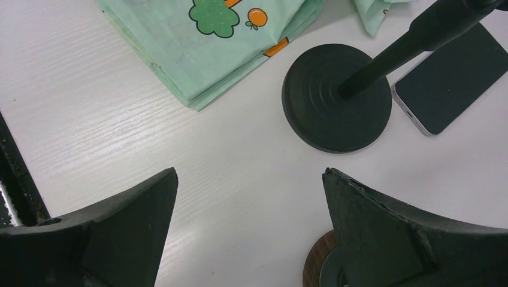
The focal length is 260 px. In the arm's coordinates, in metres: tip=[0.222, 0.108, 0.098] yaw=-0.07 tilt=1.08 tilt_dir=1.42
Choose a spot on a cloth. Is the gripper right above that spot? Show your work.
Cloth: pixel (202, 41)
Going straight down, the gripper lands at: (234, 180)
Offset right in the image ≈ -0.035 m
Offset up in the image ≈ 0.131 m
Image right, in the arm's axes = (cos(yaw), sin(yaw)) = (cos(-0.07), sin(-0.07)) = (0.998, -0.070)
Image up, in the arm's axes = (-sin(yaw), cos(yaw)) = (0.070, 0.998)
Move = offset right * image right + offset up * image up = -0.035 * (0.998, -0.070) + 0.131 * (0.070, 0.998) = (-0.026, 0.133) m
Goal = tip + move = (0.222, 0.108) + (-0.026, 0.133) = (0.196, 0.241) m
Distance to move = sqrt((-0.026)^2 + 0.133^2) = 0.136 m
Lined up (within 0.02 m)? 0.136 >= 0.02, so no
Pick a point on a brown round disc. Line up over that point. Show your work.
Brown round disc: pixel (325, 244)
Going straight down, the gripper lands at: (234, 180)
Offset right in the image ≈ 0.082 m
Offset up in the image ≈ -0.057 m
Image right, in the arm's axes = (cos(yaw), sin(yaw)) = (cos(-0.07), sin(-0.07)) = (0.998, -0.070)
Image up, in the arm's axes = (-sin(yaw), cos(yaw)) = (0.070, 0.998)
Move = offset right * image right + offset up * image up = 0.082 * (0.998, -0.070) + (-0.057) * (0.070, 0.998) = (0.078, -0.063) m
Goal = tip + move = (0.222, 0.108) + (0.078, -0.063) = (0.300, 0.045) m
Distance to move = sqrt(0.078^2 + (-0.063)^2) = 0.100 m
Lined up to begin with (within 0.02 m)? 0.100 >= 0.02, so no
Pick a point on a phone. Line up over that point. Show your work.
Phone: pixel (454, 76)
Going straight down, the gripper lands at: (234, 180)
Offset right in the image ≈ 0.238 m
Offset up in the image ≈ 0.116 m
Image right, in the arm's axes = (cos(yaw), sin(yaw)) = (cos(-0.07), sin(-0.07)) = (0.998, -0.070)
Image up, in the arm's axes = (-sin(yaw), cos(yaw)) = (0.070, 0.998)
Move = offset right * image right + offset up * image up = 0.238 * (0.998, -0.070) + 0.116 * (0.070, 0.998) = (0.246, 0.099) m
Goal = tip + move = (0.222, 0.108) + (0.246, 0.099) = (0.468, 0.207) m
Distance to move = sqrt(0.246^2 + 0.099^2) = 0.265 m
Lined up to begin with (within 0.02 m)? 0.265 >= 0.02, so no
